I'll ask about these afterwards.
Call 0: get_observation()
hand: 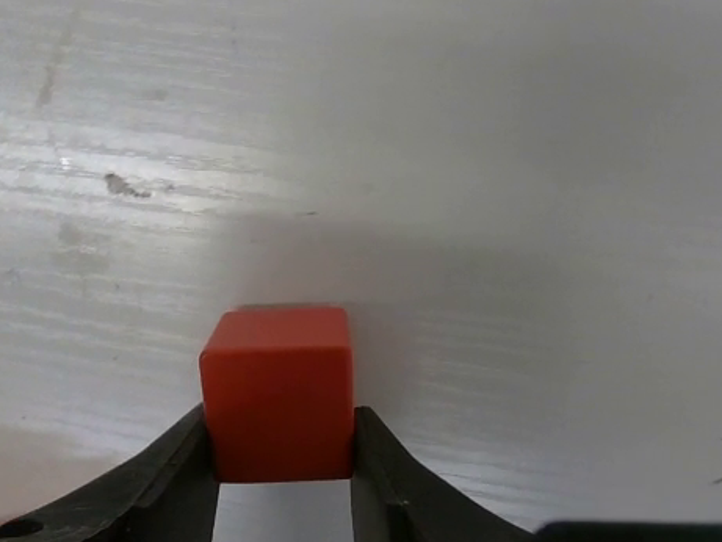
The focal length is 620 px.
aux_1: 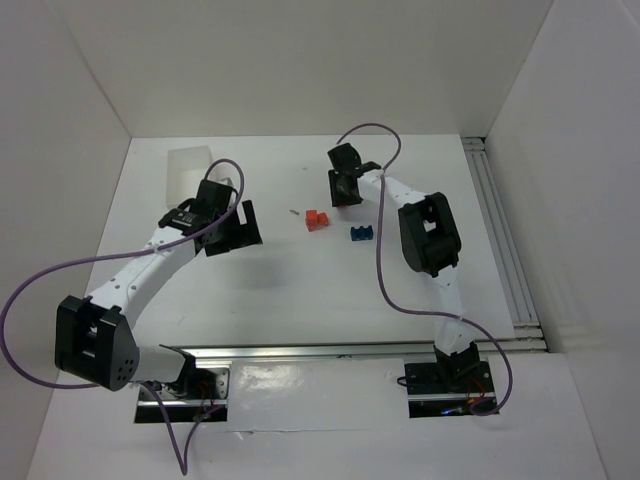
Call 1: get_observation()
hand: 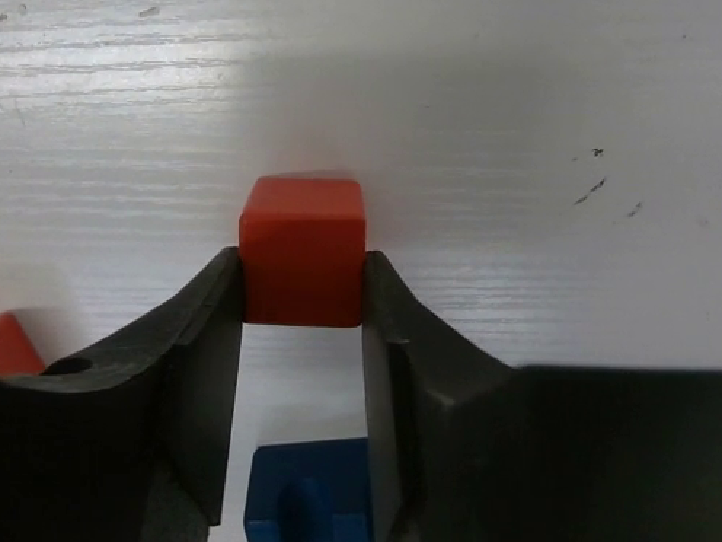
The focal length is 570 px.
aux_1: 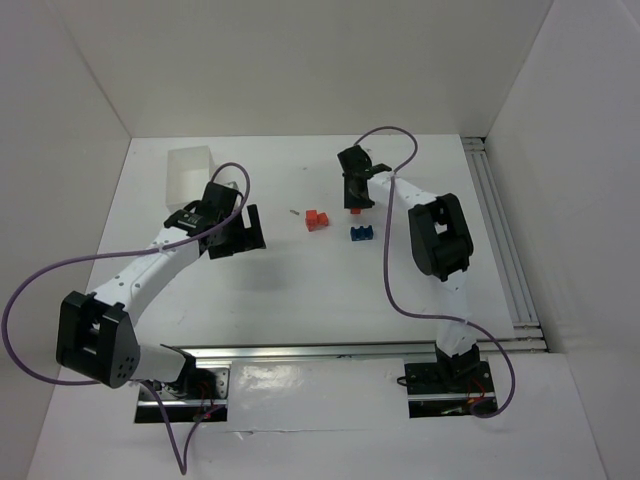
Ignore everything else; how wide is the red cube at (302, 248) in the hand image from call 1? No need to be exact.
The physical width of the red cube at (302, 248) in the hand image from call 1 comes out to 0.03 m.
